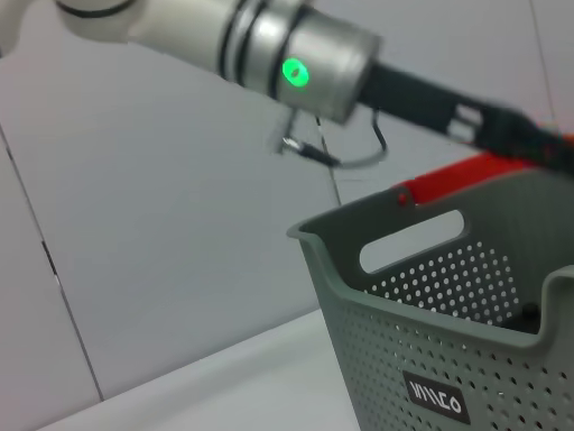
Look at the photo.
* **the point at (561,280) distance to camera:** 27.5 cm
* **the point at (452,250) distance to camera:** 61.0 cm
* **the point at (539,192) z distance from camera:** 60.6 cm
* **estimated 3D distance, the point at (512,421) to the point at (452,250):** 27.9 cm
